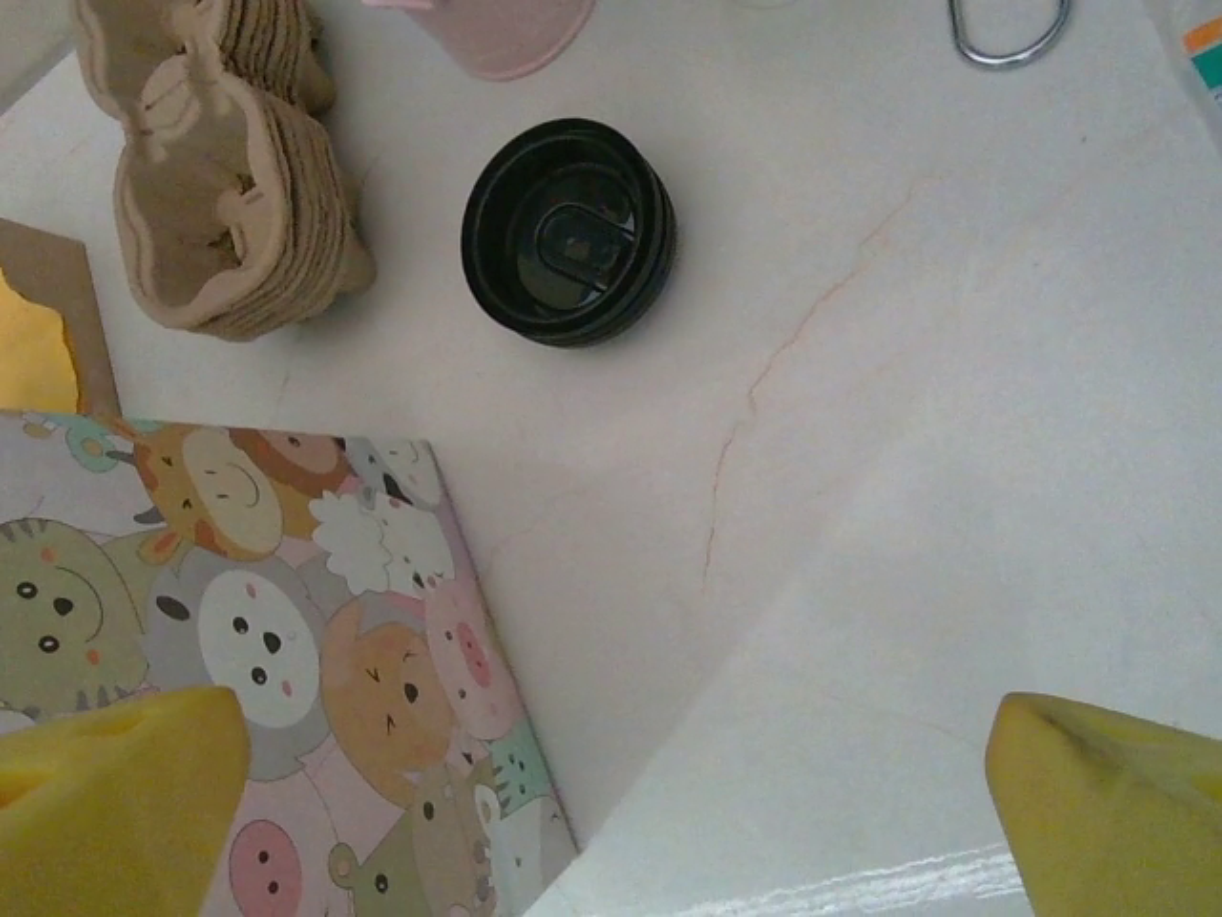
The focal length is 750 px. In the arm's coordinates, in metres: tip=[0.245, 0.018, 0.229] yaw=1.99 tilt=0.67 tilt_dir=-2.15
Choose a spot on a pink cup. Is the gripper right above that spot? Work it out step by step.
Pink cup: at (499, 39)
Spot straight below the gripper: (835, 587)
Offset right in the image ≈ -0.138 m
Offset up in the image ≈ 0.242 m
Image right, in the arm's axes = (cos(yaw), sin(yaw)) = (cos(1.99), sin(1.99)) = (-0.407, 0.913)
Image up, in the arm's axes = (-sin(yaw), cos(yaw)) = (-0.913, -0.407)
Move = offset right · image right + offset up · image up = -0.138 · (-0.407, 0.913) + 0.242 · (-0.913, -0.407) = (-0.165, -0.224) m
Target = tip + move = (0.245, 0.018) + (-0.165, -0.224) = (0.080, -0.206) m
Length of the move = √((-0.165)² + (-0.224)²) = 0.278 m
Lined up (within 0.02 m)? 0.278 ≥ 0.02, so no
